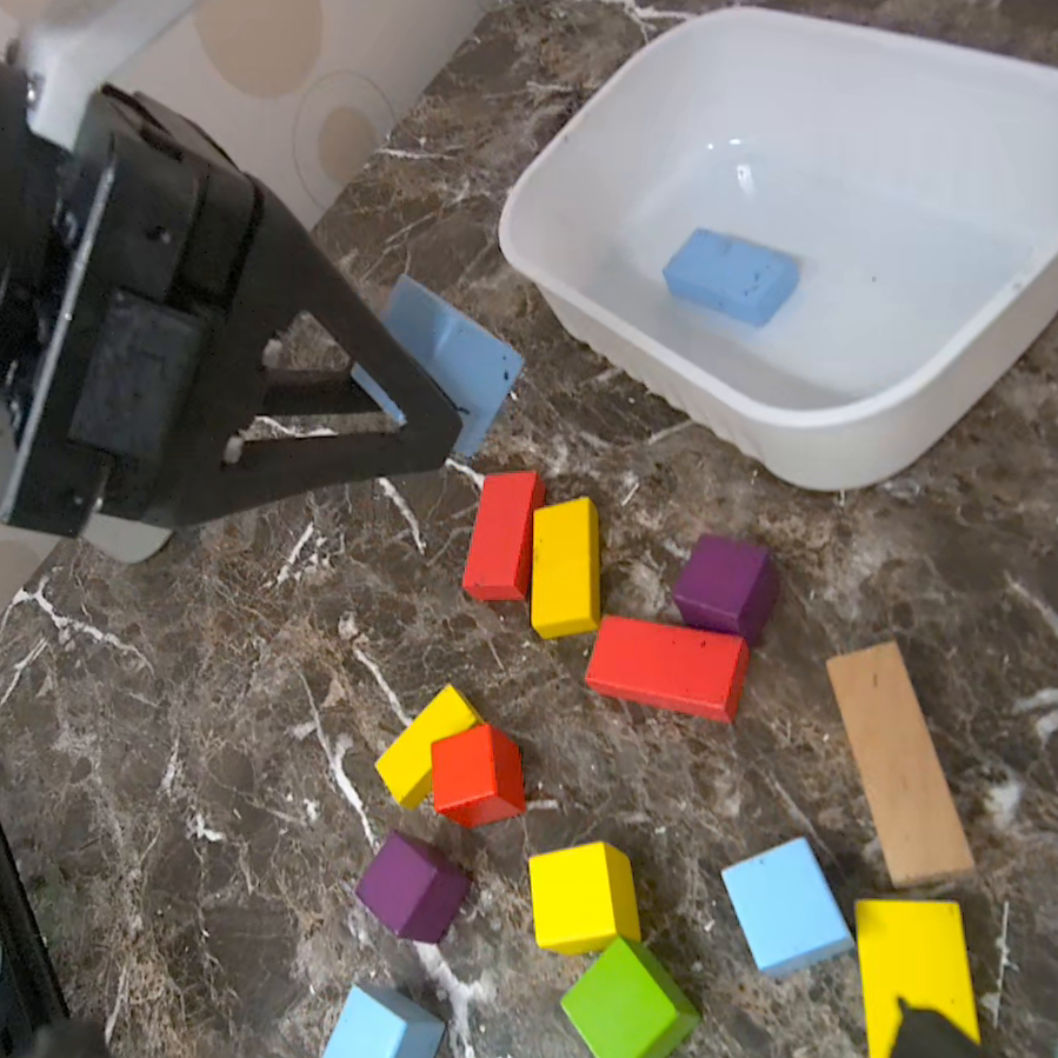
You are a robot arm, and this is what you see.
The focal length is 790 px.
In the real world, how wide is the blue cube located at (780,893)? Roughly is fine. -> Approximately 3 centimeters
Can you estimate how wide the purple cube located at (412,889) actually is? Roughly is fine. -> Approximately 4 centimeters
Work out how far the purple cube located at (412,889) is from the camera's viewpoint. Roughly is fine. -> Approximately 31 centimeters
